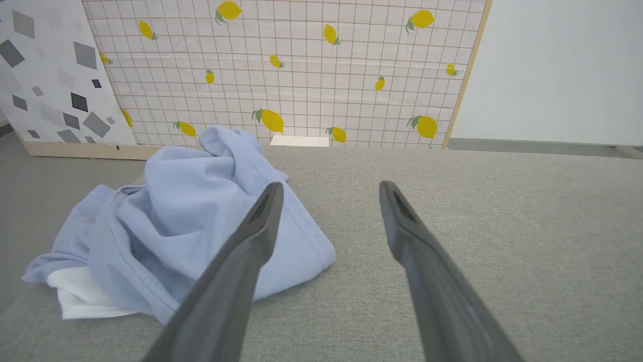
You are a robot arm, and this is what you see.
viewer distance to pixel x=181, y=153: 24 cm
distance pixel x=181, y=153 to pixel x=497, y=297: 31 cm
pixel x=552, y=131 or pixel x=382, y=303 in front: pixel x=382, y=303
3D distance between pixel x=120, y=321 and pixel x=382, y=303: 21 cm
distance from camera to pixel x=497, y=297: 20 cm
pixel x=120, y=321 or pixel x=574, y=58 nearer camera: pixel x=120, y=321
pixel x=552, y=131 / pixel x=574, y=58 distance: 31 cm
